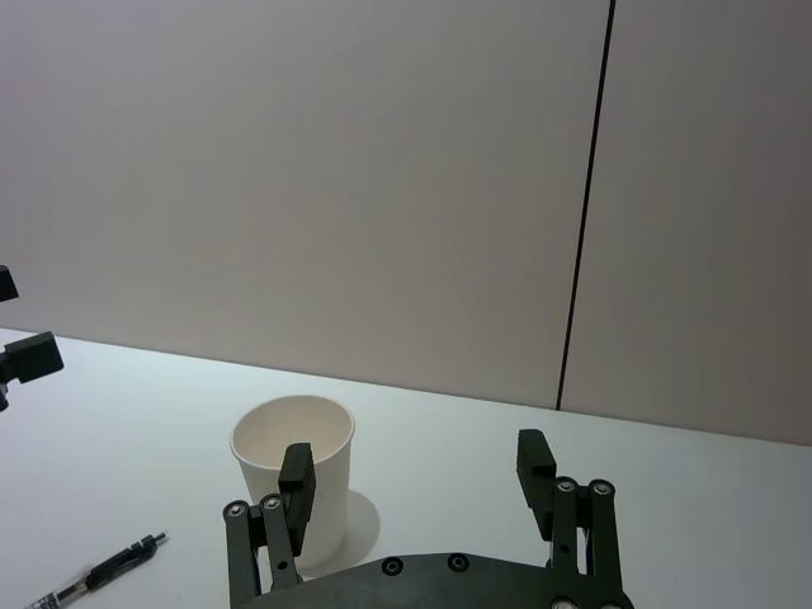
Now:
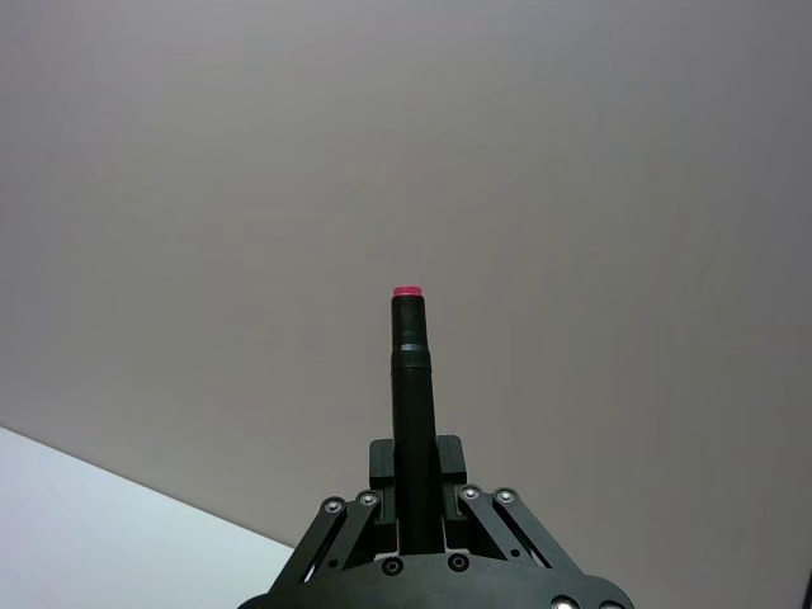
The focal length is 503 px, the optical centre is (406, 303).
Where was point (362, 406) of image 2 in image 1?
[267, 250]
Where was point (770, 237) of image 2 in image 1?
[508, 83]
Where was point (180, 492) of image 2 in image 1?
[153, 340]
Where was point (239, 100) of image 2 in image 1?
[102, 20]
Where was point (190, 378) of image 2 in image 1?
[135, 256]
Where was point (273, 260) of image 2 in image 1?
[171, 153]
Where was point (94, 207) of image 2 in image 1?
[5, 130]
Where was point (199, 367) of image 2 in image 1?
[139, 246]
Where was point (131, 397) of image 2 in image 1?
[92, 280]
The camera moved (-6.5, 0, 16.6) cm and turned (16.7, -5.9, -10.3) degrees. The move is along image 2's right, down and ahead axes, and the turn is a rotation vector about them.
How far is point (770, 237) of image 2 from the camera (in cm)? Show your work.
In image 1: (508, 83)
Lens distortion: small
Corrected for the turn = (508, 83) rotated by (-16.7, 5.9, 10.3) degrees = (577, 262)
Shift in x = 577 - 770 = -193 px
Pixels from centre = 577 - 406 = 171 px
Depth = (focal length * move right - pixels from centre * move ahead) / shift = (503 * (-6.5) - 171 * 16.6) / (-193) = (-3269.5 - 2838.6) / (-193) = -6108.1 / (-193) = 31.6 cm
